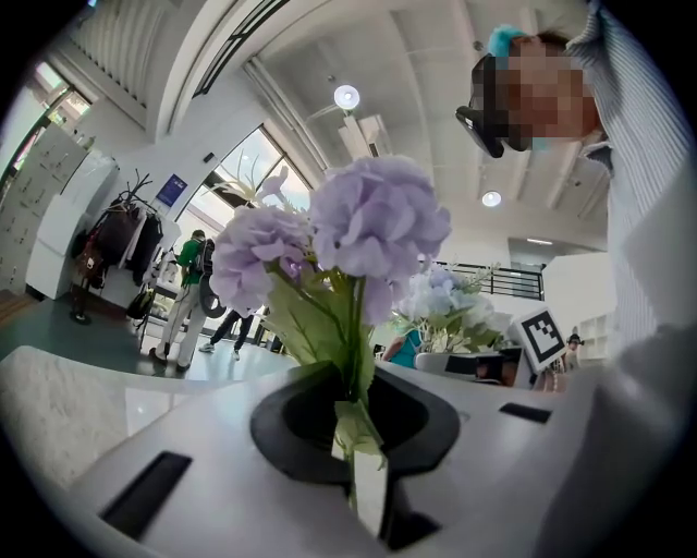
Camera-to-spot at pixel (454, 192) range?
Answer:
approx. 4.80 meters
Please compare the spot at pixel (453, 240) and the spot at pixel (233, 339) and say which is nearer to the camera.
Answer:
the spot at pixel (233, 339)
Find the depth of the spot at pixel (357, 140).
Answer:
approx. 3.34 meters
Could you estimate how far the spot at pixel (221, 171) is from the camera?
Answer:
approx. 2.32 meters
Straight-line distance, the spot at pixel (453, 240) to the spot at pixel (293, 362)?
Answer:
approx. 5.82 meters
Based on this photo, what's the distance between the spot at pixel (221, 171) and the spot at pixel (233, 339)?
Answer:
approx. 3.35 meters
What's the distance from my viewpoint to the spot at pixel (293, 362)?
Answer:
approx. 3.29 meters
